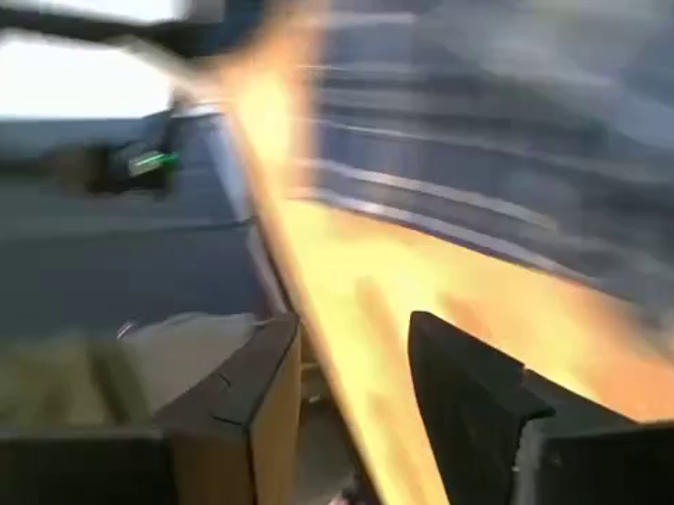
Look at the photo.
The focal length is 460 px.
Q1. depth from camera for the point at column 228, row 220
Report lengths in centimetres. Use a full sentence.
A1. Seen from the camera, the point at column 228, row 220 lies at a depth of 267.6 cm.

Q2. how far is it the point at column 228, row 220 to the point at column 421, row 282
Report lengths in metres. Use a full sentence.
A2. A straight line from the point at column 228, row 220 to the point at column 421, row 282 would be 2.517 m long.

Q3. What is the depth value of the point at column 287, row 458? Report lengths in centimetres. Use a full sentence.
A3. In this image, the depth of the point at column 287, row 458 is roughly 8.7 cm.

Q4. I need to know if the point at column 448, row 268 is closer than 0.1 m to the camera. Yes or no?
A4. no

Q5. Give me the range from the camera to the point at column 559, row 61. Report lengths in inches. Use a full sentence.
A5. The point at column 559, row 61 has a depth from the camera of 7.2 in.

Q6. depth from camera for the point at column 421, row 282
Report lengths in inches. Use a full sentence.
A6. The point at column 421, row 282 appears at a camera distance of 10.5 in.

